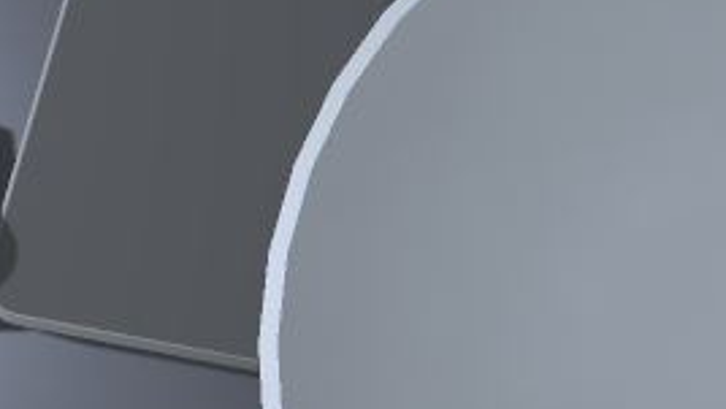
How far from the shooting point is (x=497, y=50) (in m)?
0.259

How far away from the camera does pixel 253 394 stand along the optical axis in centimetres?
29.1

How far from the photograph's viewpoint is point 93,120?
0.998ft

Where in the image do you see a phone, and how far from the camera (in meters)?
[215, 14], 0.304 meters

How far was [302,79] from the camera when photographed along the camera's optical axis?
0.296 m

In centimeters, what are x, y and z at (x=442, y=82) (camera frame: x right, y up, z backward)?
(1.4, 2.1, -25.6)

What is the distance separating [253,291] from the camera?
0.287 meters

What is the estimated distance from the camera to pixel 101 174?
0.301 m

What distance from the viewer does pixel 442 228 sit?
0.265 m

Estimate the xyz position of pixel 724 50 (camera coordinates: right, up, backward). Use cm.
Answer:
(6.8, 2.9, -26.9)

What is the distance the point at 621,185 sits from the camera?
278 mm
